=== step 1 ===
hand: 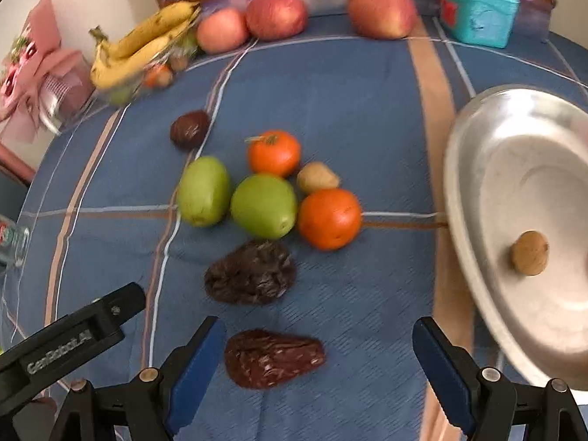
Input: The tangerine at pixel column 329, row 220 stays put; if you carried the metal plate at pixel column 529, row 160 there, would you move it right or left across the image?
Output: left
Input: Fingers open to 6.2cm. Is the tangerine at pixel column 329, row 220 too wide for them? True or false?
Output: false
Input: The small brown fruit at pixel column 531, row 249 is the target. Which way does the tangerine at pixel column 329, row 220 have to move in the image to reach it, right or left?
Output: right
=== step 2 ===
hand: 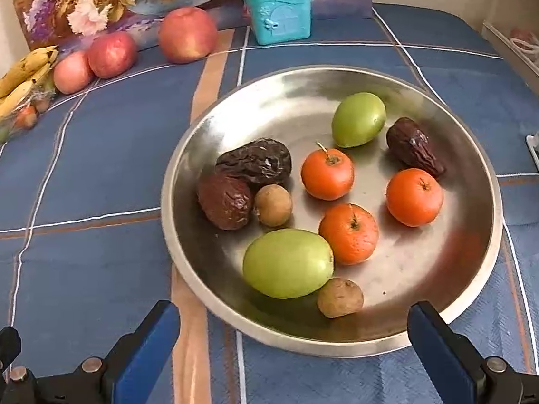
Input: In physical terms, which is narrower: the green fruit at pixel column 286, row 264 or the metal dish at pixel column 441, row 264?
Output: the green fruit
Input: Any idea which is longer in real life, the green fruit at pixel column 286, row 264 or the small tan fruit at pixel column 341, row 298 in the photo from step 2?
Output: the green fruit
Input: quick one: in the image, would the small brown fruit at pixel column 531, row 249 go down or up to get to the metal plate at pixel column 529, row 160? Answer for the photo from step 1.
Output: up
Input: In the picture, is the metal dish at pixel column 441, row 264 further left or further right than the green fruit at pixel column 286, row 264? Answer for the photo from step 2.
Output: right
